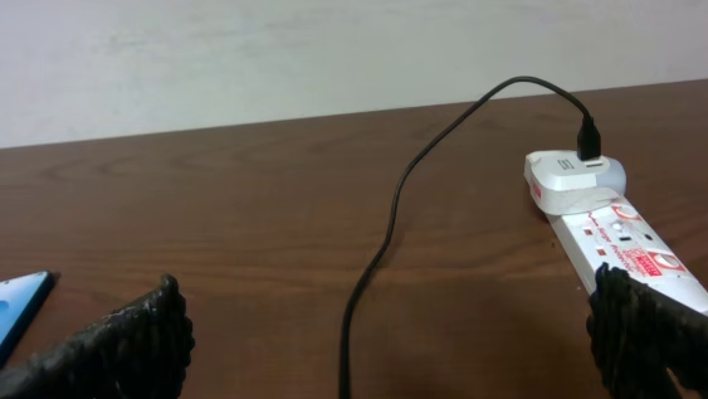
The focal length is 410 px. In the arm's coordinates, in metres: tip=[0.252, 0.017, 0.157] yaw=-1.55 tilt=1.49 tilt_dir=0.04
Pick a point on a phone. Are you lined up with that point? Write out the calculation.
Phone: pixel (14, 297)
Where the gripper would land if lowered straight down: below the picture
Offset right in the picture ≈ -0.342 m
Offset up in the picture ≈ 0.184 m
Picture right, in the arm's axes = (cos(yaw), sin(yaw)) = (cos(-1.55), sin(-1.55)) = (0.021, -1.000)
Picture up, in the arm's axes = (-sin(yaw), cos(yaw)) = (1.000, 0.021)
Move = offset right * picture right + offset up * picture up = -0.342 * (0.021, -1.000) + 0.184 * (1.000, 0.021) = (0.177, 0.346) m
Goal = tip + move = (0.252, 0.017) + (0.177, 0.346) = (0.429, 0.363) m
Length of the move = sqrt(0.177^2 + 0.346^2) = 0.389 m
Lined up (within 0.02 m)? 0.389 >= 0.02, so no
